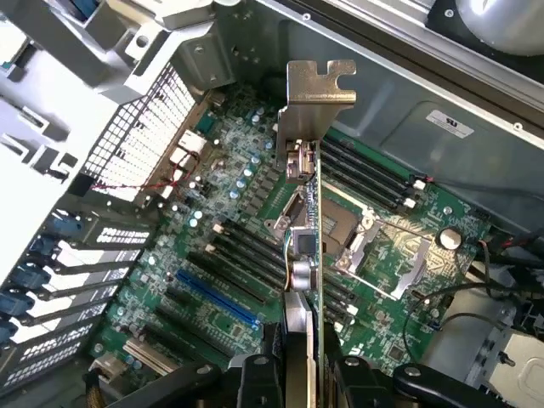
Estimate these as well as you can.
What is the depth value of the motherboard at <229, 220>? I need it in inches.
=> 13.1 inches
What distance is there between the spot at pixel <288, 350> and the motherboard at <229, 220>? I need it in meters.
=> 0.227 meters
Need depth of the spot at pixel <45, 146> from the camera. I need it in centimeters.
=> 33.9 centimeters
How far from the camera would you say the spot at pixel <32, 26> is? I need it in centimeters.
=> 27.9 centimeters
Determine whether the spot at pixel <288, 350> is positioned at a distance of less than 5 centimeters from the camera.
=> No
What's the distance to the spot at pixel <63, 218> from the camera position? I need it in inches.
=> 8.7 inches
